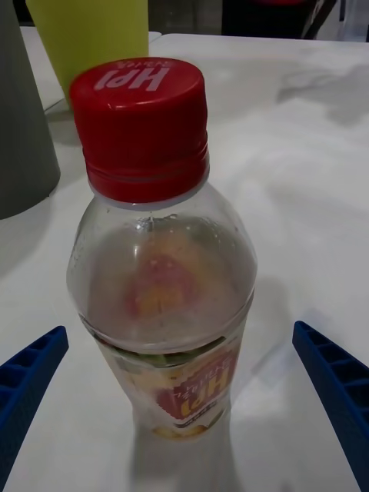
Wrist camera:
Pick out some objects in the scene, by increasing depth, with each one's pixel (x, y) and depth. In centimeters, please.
plastic bottle with red cap: [161, 269], 8.4 cm
gray cup: [29, 169], 34.7 cm
yellow-green cup: [77, 36], 43.7 cm

